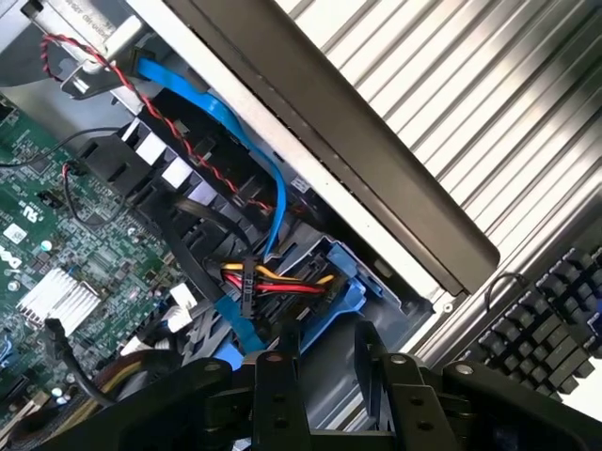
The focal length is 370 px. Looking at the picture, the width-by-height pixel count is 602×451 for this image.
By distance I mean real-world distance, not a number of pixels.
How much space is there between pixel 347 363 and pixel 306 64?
169 millimetres

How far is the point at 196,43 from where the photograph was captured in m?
0.155

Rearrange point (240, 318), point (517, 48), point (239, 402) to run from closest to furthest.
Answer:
point (239, 402) < point (240, 318) < point (517, 48)

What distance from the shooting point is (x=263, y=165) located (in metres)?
0.233

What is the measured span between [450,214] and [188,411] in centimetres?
14.9

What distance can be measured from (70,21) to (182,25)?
0.336ft

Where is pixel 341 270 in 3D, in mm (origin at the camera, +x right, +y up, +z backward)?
(21, -20, -186)

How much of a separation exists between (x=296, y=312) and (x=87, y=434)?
0.424ft

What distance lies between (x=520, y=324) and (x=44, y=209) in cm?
44.1

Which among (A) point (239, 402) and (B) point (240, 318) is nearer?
(A) point (239, 402)

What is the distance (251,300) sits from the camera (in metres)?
0.147

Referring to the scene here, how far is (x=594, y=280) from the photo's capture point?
36.7 cm

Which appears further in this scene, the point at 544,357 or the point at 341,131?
the point at 544,357

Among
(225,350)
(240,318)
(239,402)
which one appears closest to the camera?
(239,402)

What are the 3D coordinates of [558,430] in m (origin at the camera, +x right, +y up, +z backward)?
(0.054, -0.042, -0.077)

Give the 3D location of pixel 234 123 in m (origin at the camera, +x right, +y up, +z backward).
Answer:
(-0.030, 0.049, -0.171)

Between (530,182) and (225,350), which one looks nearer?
(225,350)

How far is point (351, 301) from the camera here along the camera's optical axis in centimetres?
21.3

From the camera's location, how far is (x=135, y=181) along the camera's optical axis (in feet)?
0.748

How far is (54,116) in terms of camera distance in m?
0.295

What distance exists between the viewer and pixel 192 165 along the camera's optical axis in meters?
0.226

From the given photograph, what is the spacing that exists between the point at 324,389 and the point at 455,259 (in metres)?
0.108

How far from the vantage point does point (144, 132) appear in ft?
0.725
